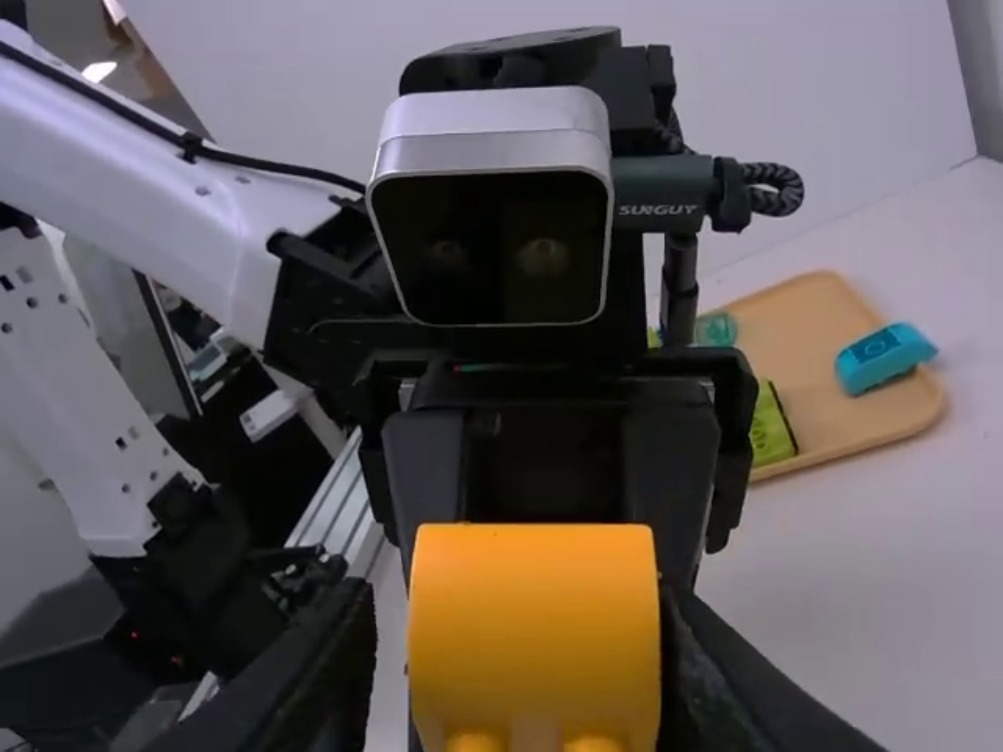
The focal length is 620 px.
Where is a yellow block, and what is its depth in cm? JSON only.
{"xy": [535, 646], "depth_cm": 8.0}
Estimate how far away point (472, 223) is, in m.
0.112
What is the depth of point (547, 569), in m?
0.083
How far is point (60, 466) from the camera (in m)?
0.351
